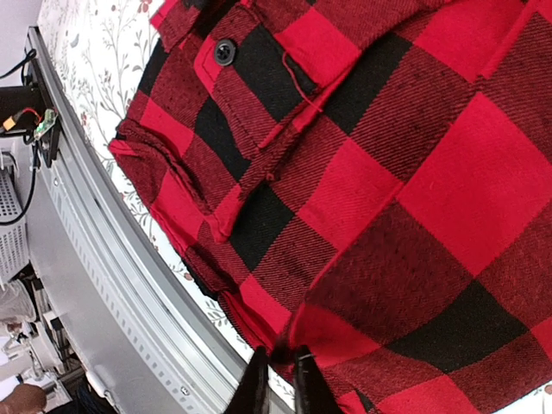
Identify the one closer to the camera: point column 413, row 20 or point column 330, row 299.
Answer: point column 413, row 20
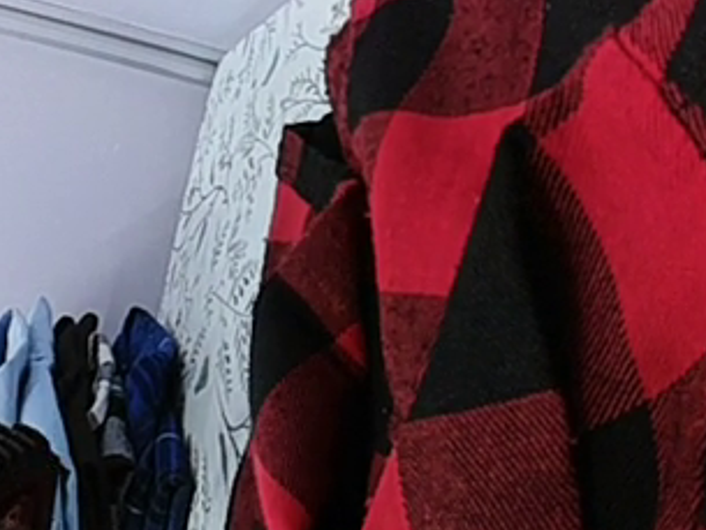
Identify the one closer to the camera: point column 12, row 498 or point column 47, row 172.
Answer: point column 12, row 498
